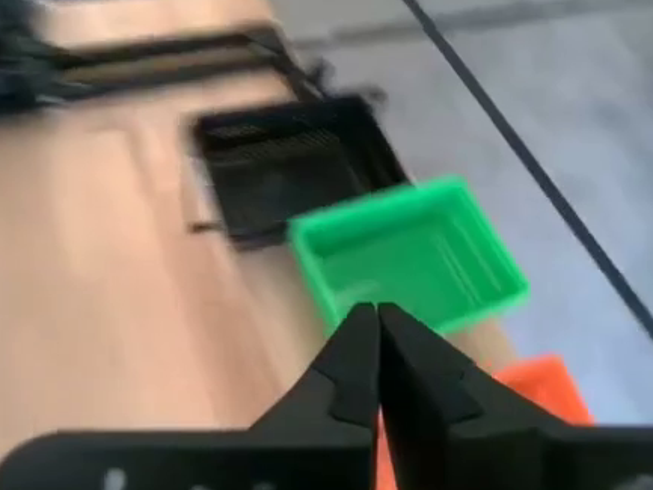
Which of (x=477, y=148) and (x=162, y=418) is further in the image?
(x=477, y=148)

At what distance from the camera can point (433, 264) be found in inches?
16.55

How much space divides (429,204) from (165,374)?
311mm

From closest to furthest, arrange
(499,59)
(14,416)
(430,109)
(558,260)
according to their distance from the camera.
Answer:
(14,416) → (558,260) → (430,109) → (499,59)

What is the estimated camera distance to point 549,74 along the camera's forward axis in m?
2.371

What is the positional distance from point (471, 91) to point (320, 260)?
201.7cm

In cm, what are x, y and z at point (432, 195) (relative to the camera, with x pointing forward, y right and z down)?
(40.4, 8.8, -4.1)

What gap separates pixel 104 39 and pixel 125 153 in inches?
8.00

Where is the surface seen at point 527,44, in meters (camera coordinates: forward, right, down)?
(2.446, 1.011, -1.011)

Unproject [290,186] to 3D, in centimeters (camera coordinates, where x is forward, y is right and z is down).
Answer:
(44.8, -3.3, -5.4)

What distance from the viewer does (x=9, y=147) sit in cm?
57.8

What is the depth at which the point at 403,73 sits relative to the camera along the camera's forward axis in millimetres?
2115

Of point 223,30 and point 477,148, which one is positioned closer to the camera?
point 223,30

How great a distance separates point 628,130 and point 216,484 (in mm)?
2746

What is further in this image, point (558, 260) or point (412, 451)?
point (558, 260)

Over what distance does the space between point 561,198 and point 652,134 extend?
0.788 metres

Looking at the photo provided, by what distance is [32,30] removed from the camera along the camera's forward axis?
1.986 ft

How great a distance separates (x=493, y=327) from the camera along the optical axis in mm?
417

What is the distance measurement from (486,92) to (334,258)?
204.6 cm

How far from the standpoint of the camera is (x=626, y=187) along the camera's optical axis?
2107 mm

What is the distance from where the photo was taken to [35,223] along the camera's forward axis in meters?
0.538

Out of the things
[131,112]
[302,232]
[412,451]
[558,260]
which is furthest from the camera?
[558,260]

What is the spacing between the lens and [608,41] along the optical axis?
265.2 cm
